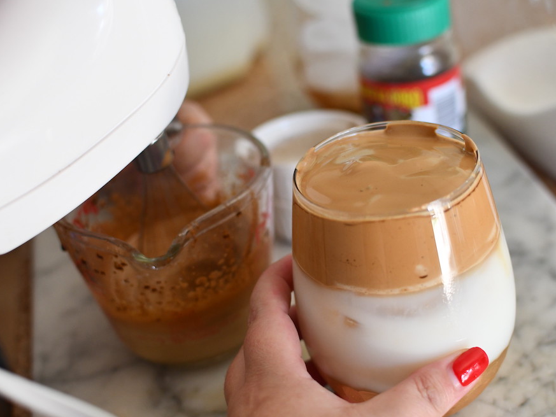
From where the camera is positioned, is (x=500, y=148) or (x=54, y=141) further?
(x=500, y=148)

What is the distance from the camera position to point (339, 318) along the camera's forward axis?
0.31m

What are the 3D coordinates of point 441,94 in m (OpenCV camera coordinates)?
(0.16, -0.11, 0.59)

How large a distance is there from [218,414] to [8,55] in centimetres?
27

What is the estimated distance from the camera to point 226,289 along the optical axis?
0.43 meters

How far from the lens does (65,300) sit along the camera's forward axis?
22.9 inches

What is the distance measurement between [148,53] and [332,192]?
127mm

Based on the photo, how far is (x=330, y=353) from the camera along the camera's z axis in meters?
0.33

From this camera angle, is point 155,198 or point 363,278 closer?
point 363,278

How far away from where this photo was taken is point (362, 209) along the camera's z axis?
0.94 ft

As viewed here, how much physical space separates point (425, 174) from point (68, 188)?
0.59 feet

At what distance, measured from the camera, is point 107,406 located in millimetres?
455

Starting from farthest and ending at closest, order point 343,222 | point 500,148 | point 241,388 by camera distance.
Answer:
point 500,148, point 241,388, point 343,222

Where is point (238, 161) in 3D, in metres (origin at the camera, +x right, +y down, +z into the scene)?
(-0.03, -0.04, 0.53)

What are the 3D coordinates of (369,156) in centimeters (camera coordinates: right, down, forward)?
(5, -3, 33)

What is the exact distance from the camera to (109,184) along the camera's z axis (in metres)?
0.50

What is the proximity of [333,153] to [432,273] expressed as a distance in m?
0.09

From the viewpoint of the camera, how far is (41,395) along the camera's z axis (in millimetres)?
306

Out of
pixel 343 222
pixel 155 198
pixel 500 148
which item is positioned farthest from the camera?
pixel 500 148

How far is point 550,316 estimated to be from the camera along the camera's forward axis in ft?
1.50

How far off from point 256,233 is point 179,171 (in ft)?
0.41

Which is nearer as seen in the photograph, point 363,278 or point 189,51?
point 363,278

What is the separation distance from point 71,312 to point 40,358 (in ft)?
0.17
